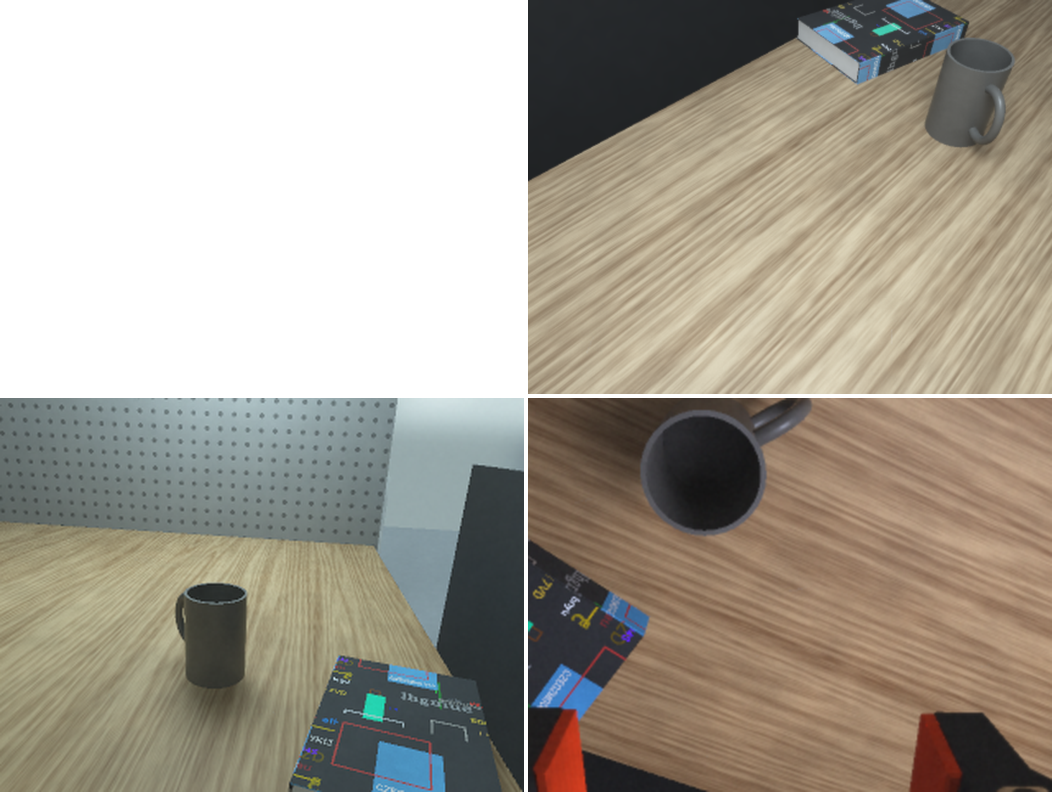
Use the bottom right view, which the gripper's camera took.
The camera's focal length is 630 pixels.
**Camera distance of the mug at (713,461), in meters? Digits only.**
0.427

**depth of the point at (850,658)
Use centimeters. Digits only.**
50.1

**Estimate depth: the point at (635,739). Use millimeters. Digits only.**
514

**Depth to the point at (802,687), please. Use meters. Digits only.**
0.508

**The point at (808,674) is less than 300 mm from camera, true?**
No

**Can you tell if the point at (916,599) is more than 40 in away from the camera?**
No

